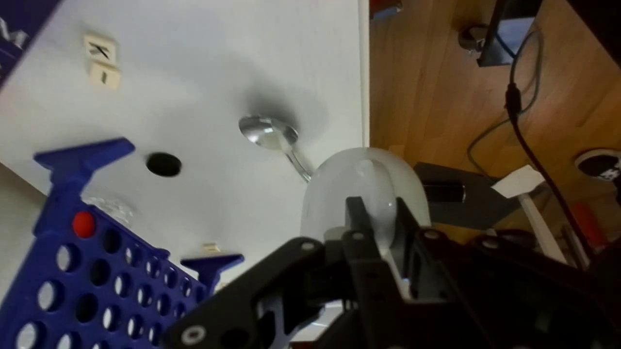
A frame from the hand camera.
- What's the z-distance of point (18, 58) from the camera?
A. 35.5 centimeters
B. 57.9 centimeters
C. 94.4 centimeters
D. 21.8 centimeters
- D
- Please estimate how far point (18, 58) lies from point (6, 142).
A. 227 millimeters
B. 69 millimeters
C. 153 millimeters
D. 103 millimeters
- C
